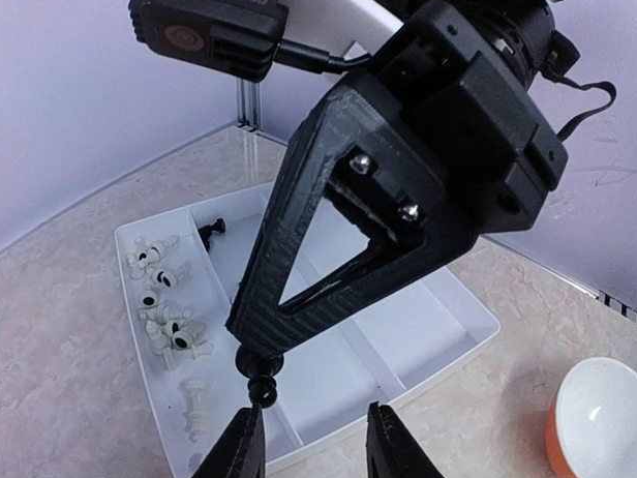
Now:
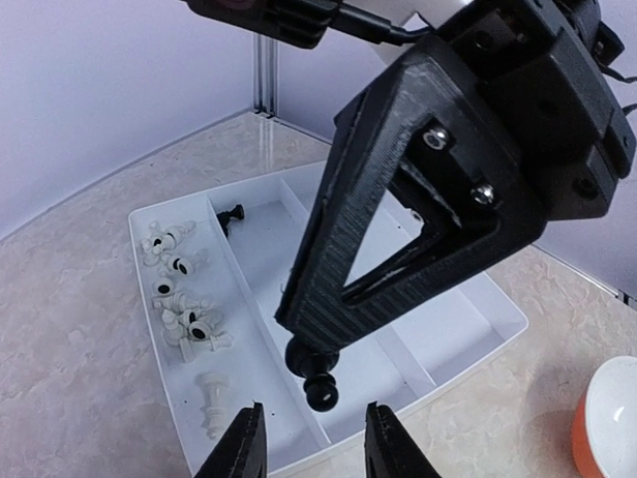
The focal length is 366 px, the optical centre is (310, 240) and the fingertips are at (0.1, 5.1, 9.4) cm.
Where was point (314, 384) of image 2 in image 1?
[256, 383]
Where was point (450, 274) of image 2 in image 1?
[380, 286]
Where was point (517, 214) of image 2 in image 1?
[444, 229]
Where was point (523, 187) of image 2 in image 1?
[450, 204]
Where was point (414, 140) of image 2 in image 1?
[339, 167]
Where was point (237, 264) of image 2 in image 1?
[216, 276]
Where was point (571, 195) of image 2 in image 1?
[495, 209]
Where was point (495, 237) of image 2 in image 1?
[423, 251]
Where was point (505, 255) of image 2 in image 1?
[435, 266]
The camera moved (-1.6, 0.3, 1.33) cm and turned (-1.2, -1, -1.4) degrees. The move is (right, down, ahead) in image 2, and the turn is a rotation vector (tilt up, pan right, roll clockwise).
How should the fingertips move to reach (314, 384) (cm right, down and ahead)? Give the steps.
Match in image 1: (256, 383)
Lens distortion: too large to triangulate
Depth ≈ 8.8 cm
Right of the camera = (x - centre x) × depth / focal length = (314 - 310) × 8.8 / 366 = 0.1 cm
Down from the camera = (y - centre y) × depth / focal length = (384 - 240) × 8.8 / 366 = 3.5 cm
Offset = (right, down, depth) - fingertips = (0.1, 3.5, 8.8) - (0.1, 5.1, 9.4) = (0.0, -1.6, -0.6) cm
Would closing now pinch that exact spot? maybe
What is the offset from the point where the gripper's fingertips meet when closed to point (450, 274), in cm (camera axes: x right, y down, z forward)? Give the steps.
Match in image 1: (380, 286)
Lens distortion: too large to triangulate
Depth ≈ 9.5 cm
Right of the camera ≈ 3.8 cm
Down from the camera ≈ 0.9 cm
Offset = (right, down, depth) - fingertips = (3.8, 0.9, 9.5) - (0.1, 5.1, 9.4) = (3.7, -4.2, 0.1) cm
Would closing now pinch that exact spot? no
